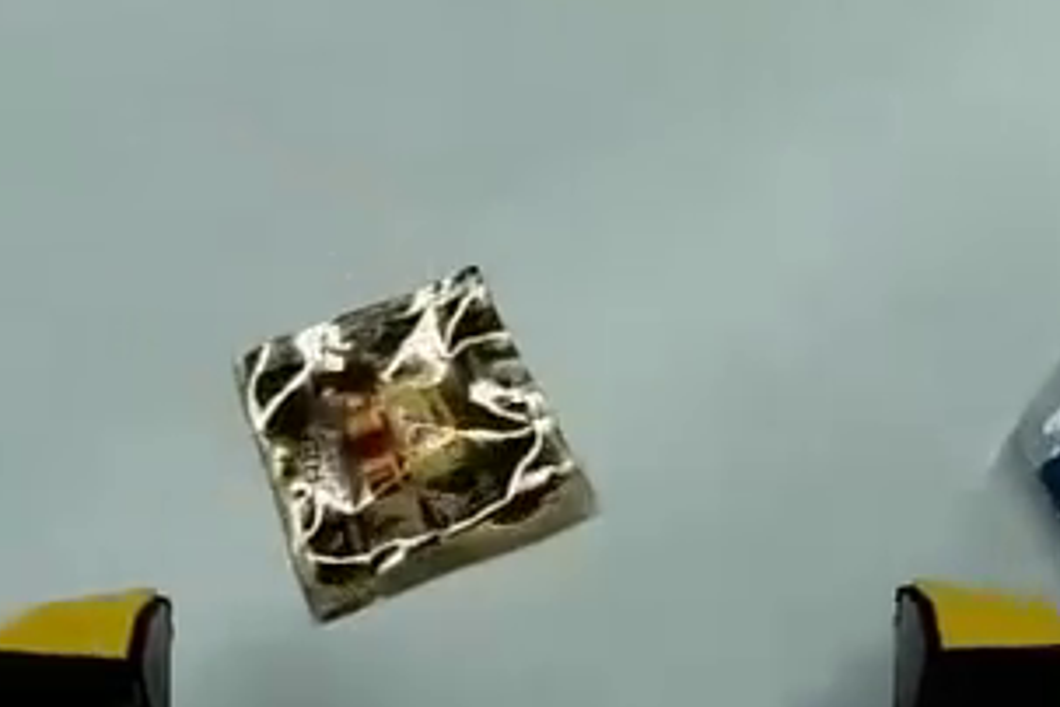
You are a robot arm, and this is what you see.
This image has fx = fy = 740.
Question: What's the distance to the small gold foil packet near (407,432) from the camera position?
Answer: 6.3 inches

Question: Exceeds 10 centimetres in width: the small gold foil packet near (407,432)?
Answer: no

